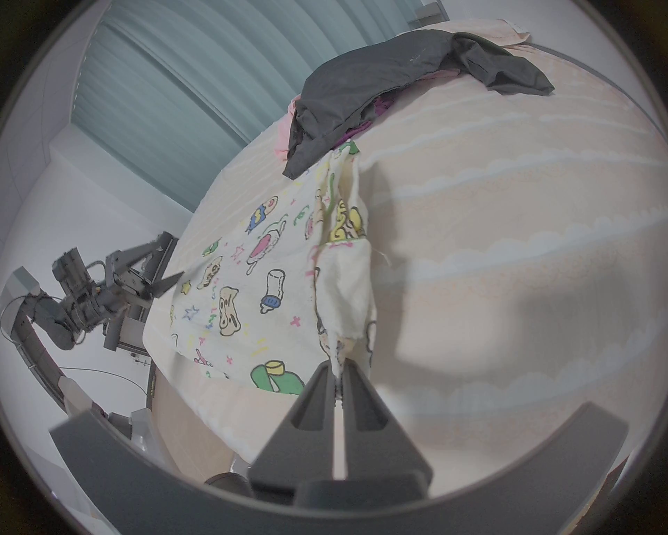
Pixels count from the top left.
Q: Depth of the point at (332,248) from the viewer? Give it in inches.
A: Approximately 4.1 inches
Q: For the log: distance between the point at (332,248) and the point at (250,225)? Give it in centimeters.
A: Approximately 14.6 centimeters
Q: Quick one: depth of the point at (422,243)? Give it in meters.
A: Approximately 0.118 meters
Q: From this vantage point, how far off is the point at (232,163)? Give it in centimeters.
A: Approximately 103.8 centimeters
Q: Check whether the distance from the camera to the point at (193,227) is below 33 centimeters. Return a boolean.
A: False
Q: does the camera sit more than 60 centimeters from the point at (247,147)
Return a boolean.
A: True
